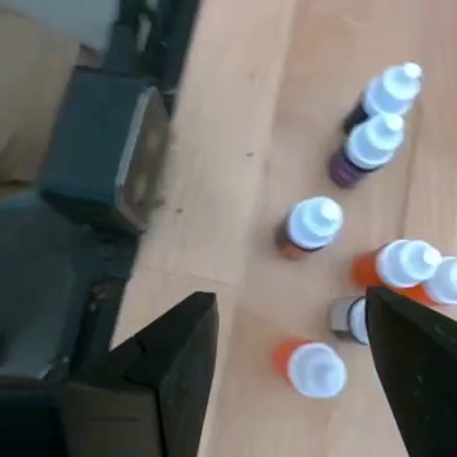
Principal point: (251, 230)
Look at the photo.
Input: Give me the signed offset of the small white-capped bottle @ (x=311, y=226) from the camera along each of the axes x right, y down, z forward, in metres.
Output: (0.020, -0.002, 0.141)
